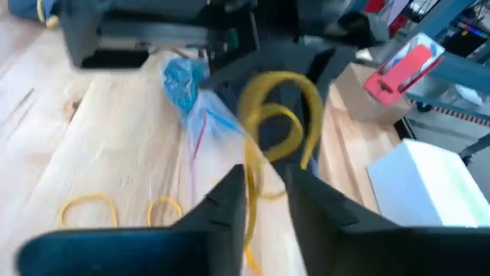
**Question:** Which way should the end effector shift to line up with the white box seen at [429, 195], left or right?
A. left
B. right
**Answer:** B.

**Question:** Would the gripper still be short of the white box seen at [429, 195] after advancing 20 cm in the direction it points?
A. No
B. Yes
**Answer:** A.

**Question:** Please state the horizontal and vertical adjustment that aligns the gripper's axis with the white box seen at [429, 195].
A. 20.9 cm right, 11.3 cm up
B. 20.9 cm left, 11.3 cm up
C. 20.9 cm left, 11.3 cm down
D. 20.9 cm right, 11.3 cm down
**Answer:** D.

